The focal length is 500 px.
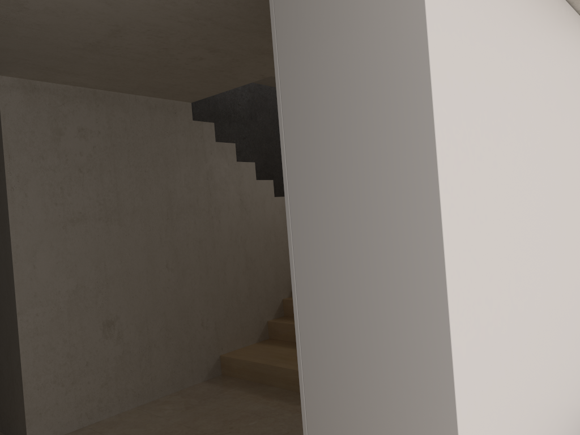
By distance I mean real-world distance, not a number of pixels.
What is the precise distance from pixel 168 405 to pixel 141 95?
8.23ft

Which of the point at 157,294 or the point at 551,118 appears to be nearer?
the point at 551,118

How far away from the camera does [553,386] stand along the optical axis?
219cm

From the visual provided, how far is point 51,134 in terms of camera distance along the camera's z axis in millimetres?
3584

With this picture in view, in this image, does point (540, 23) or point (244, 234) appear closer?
point (540, 23)

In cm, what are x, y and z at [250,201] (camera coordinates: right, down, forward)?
(-39, -16, 503)

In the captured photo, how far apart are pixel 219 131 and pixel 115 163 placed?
6.72 ft

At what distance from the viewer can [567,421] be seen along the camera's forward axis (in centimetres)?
233

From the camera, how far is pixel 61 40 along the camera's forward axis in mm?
2826

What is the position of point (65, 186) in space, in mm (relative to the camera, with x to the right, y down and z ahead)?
(-1628, -224, 3640)

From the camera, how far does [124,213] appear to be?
13.1 feet

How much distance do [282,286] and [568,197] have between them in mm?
3228

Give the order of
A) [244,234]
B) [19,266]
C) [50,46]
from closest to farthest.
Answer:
[50,46], [19,266], [244,234]

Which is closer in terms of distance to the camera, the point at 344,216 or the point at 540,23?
the point at 344,216

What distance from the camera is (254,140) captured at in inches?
246

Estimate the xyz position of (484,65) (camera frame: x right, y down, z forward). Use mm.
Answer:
(688, -536, 1776)

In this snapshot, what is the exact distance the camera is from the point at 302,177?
1783 mm

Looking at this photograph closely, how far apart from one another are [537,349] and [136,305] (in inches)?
117

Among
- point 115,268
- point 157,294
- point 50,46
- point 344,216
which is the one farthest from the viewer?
point 157,294

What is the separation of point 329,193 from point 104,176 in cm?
268

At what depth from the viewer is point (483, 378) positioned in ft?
5.29

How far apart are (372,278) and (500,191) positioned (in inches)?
24.2

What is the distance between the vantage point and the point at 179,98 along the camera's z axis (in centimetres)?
434
